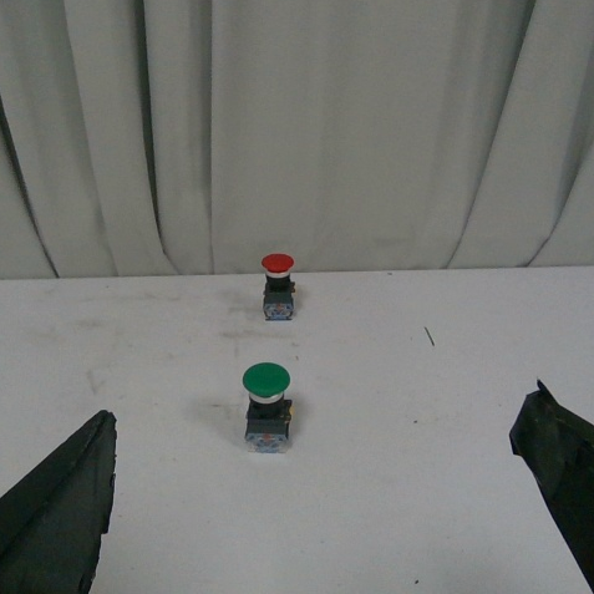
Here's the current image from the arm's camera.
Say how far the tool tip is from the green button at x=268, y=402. 29.4 cm.
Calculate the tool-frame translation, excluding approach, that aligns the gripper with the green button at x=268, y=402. 0.1 cm left, 19.4 cm down.
